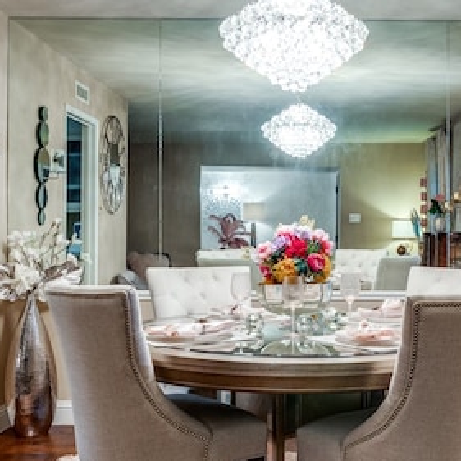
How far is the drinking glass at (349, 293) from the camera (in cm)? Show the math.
Endpoints: (347, 271), (347, 314)
Physical span ~ 17.2 cm
Apparent span = 314 - 271 = 43 px
Focal length ~ 750 px
Distance from the camera = focal length * physical span / apparent span = 750 * 17.2 / 43 = 300.0 cm
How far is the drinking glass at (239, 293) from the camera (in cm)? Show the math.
Endpoints: (240, 271), (240, 316)
Physical span ~ 18.1 cm
Apparent span = 316 - 271 = 45 px
Distance from the camera = focal length * physical span / apparent span = 750 * 18.1 / 45 = 301.7 cm
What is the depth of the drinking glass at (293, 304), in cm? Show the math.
Endpoints: (293, 274), (293, 350)
Physical span ~ 27.2 cm
Apparent span = 350 - 274 = 76 px
Distance from the camera = focal length * physical span / apparent span = 750 * 27.2 / 76 = 268.4 cm
